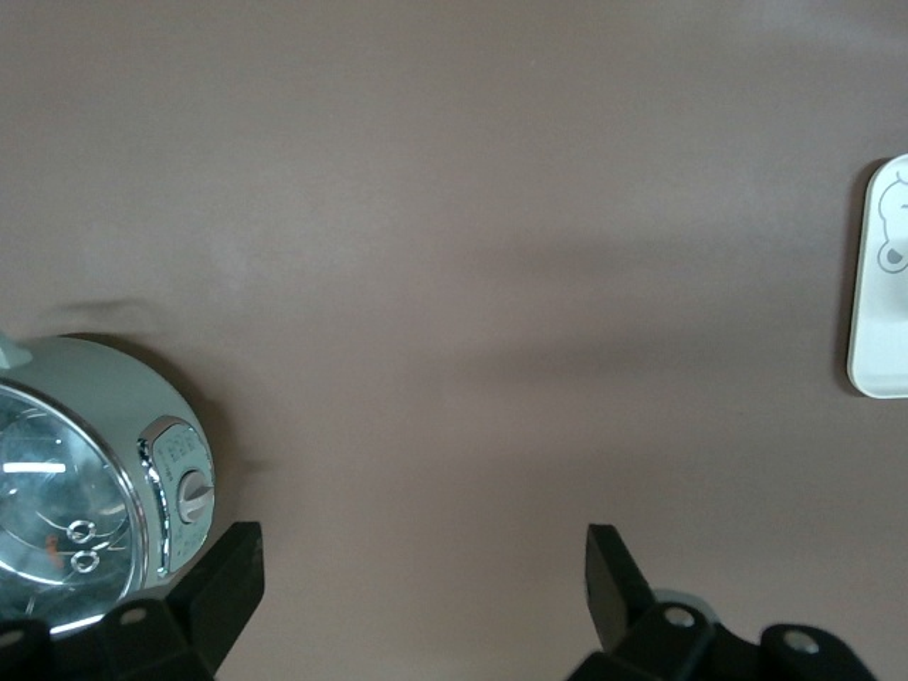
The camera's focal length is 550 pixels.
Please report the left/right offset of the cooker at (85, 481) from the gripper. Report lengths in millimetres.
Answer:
293 millimetres left
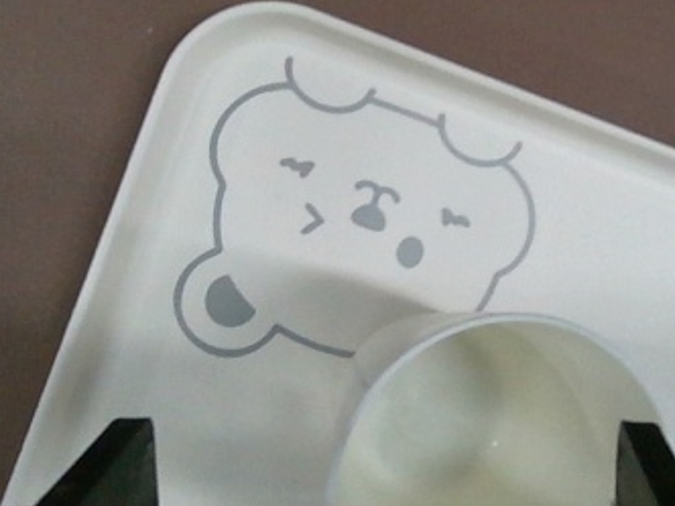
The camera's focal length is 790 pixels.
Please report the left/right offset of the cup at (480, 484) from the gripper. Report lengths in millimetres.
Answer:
24 millimetres right
